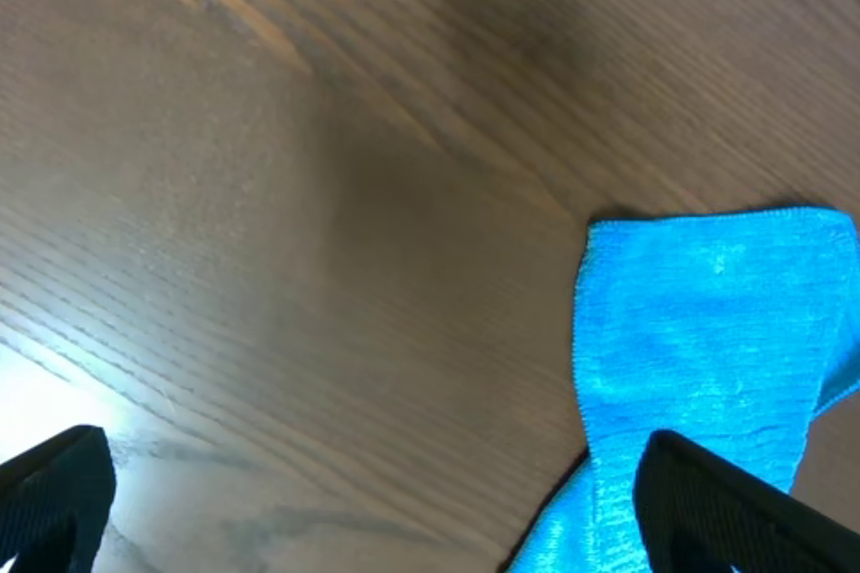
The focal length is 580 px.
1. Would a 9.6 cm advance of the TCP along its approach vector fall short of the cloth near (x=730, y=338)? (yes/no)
yes
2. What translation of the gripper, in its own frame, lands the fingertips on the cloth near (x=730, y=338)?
right: 212 mm, down: 121 mm, forward: 210 mm
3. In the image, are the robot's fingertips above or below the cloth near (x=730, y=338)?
below
